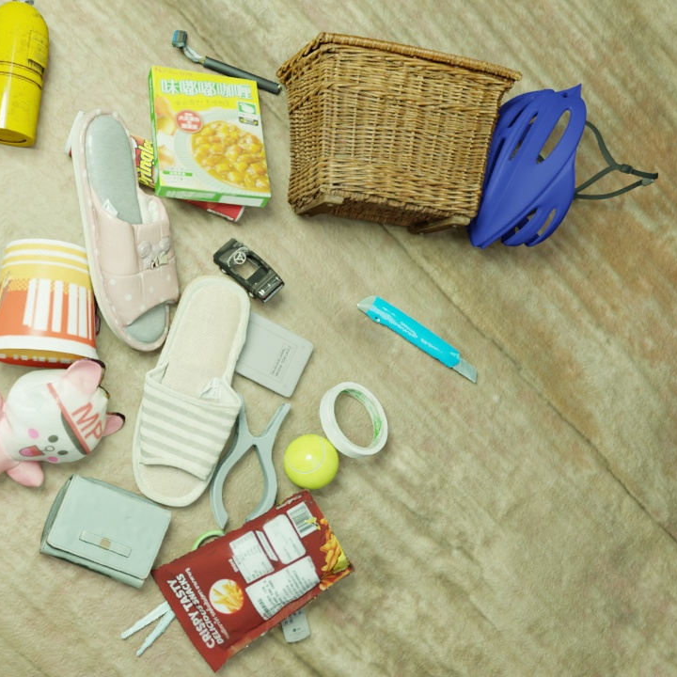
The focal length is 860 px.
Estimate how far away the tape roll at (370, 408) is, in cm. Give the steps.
Opposite edges: (353, 382), (353, 458)
Real span across the line of sight ~ 9.2 cm
Span in pixels = 458 - 382 = 76 px
Depth = focal length * real span / span in pixels = 860 * 9.2 / 76 = 104.1 cm
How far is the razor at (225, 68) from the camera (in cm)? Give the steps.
Opposite edges: (173, 35), (278, 94)
Real span across the line of sight ~ 14.7 cm
Span in pixels = sqrt((278 - 173)**2 + (94 - 35)**2) = 120 px
Depth = focal length * real span / span in pixels = 860 * 14.7 / 120 = 105.3 cm
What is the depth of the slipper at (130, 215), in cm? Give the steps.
Opposite edges: (105, 111), (148, 351)
Real span across the line of sight ~ 27.0 cm
Span in pixels = sqrt((148 - 105)**2 + (351 - 111)**2) = 244 px
Depth = focal length * real span / span in pixels = 860 * 27.0 / 244 = 95.2 cm
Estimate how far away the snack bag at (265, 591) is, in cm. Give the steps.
Opposite edges: (180, 624), (335, 534)
Real span across the line of sight ~ 20.6 cm
Span in pixels = sqrt((335 - 180)**2 + (624 - 534)**2) = 179 px
Depth = focal length * real span / span in pixels = 860 * 20.6 / 179 = 99.0 cm
